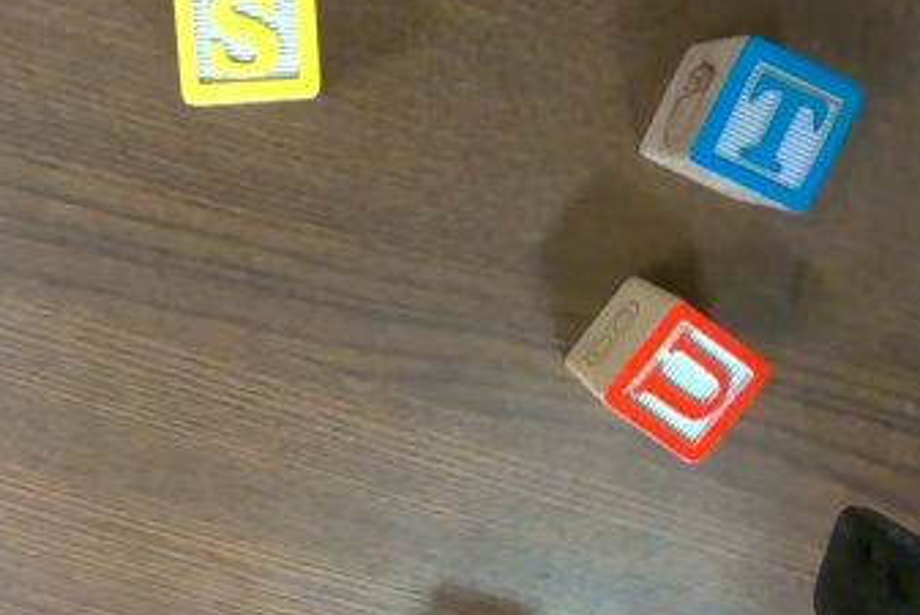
Question: Break down the path from the hand to the cube located at 754,116 into its three gripper-frame parts. Measure in cm. Answer in a sentence.
Answer: The gripper-frame move from the fingertips to the cube located at 754,116 is 9.5 centimeters to the right, 1.6 centimeters up and 12.0 centimeters forward.

